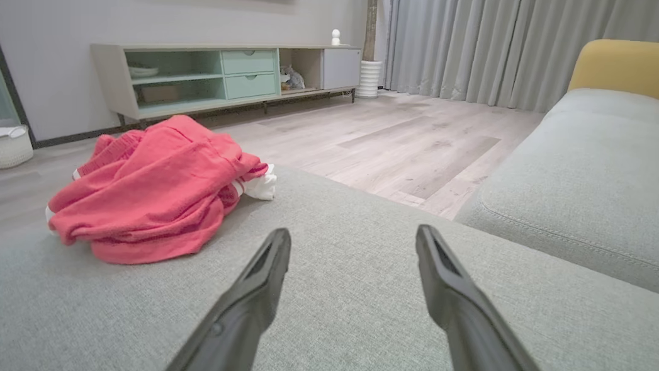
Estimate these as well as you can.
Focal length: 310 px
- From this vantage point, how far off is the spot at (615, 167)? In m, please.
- It's 0.582 m away.
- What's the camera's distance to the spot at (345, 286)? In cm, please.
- The depth is 25.7 cm.
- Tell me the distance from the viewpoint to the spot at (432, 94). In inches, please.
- 143.8 in from the camera.
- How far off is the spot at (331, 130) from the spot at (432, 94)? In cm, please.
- Roughly 202.0 cm.
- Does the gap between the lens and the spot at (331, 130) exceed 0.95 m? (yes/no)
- Yes.
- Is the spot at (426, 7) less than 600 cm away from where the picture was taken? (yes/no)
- Yes.
